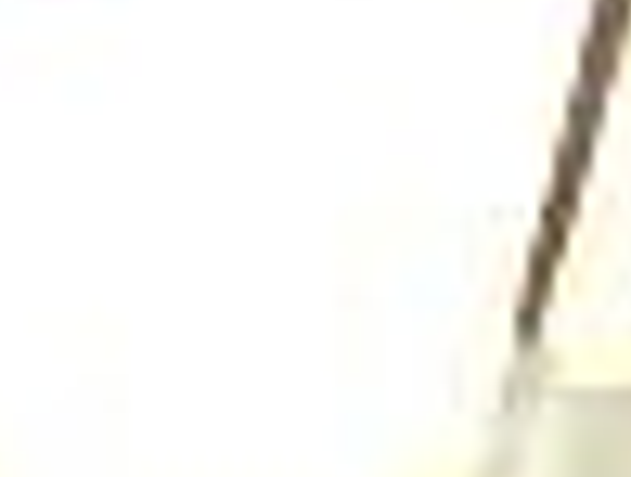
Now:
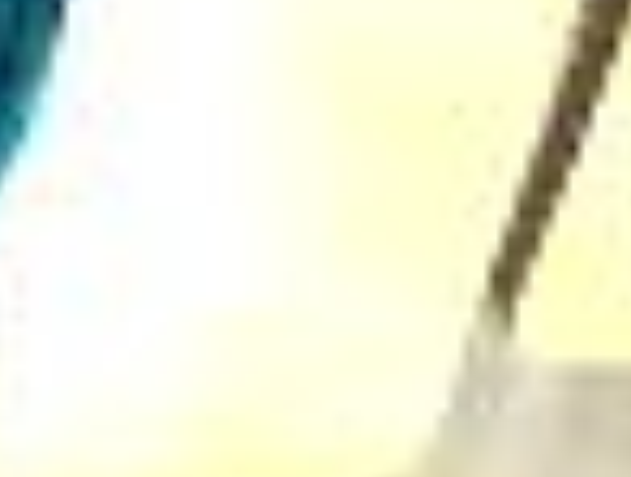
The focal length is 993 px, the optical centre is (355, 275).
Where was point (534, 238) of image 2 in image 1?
[560, 239]
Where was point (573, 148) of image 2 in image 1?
[588, 148]
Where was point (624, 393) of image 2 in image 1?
out of view
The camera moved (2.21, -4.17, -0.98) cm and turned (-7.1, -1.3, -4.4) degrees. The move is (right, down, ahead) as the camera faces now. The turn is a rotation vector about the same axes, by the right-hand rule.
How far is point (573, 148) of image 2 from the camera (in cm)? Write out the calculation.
Same point in image 1: (588, 148)
Lens distortion: small
Corrected for the turn = (588, 148) rotated by (7.1, 1.3, 4.4) degrees = (632, 39)
Shift in y = 39 - 148 = -109 px
Pixels from centre = 39 - 275 = -236 px
Depth = (focal length * move down - pixels from centre * move ahead) / shift = (993 * (-4.17) - (-236) * (-0.98)) / (-109) = (-4140.81 - 231.28) / (-109) = -4372.09 / (-109) = 40.1 cm
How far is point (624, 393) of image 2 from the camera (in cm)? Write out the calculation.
Same point in image 1: out of view, so can't triangulate
Depth ≈ 178.9 cm
